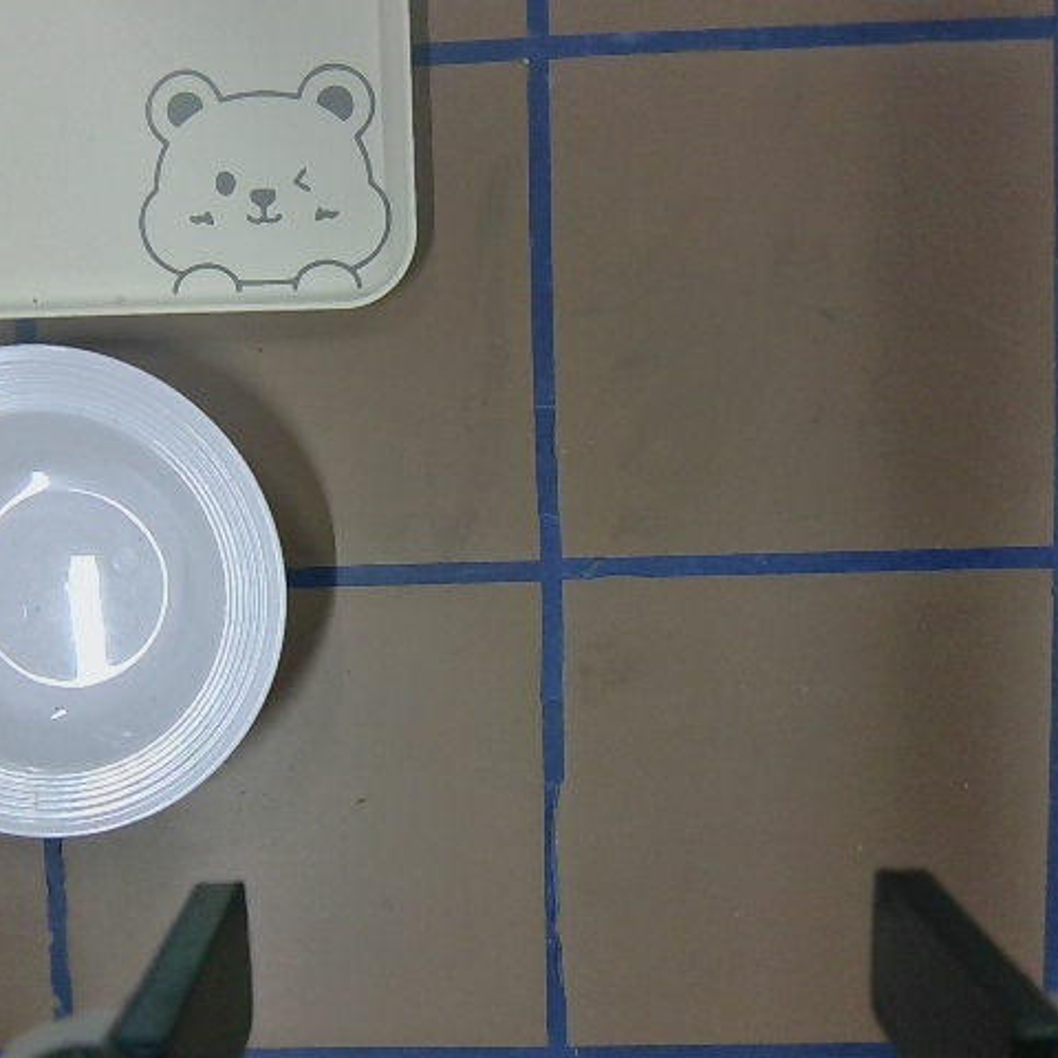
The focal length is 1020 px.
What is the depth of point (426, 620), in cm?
48.4
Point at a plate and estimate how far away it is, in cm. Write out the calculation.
Position in the image: (45, 605)
Endpoints: (42, 347), (42, 834)
Apparent size = 834 − 347 = 487 px
Real size ≈ 22.1 cm
Distance from the camera = focal length × real size ÷ apparent size = 1020 × 22.1 ÷ 487 = 46.3 cm
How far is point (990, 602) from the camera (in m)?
0.475
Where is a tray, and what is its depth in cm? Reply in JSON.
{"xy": [12, 159], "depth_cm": 47.0}
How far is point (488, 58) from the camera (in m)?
0.462
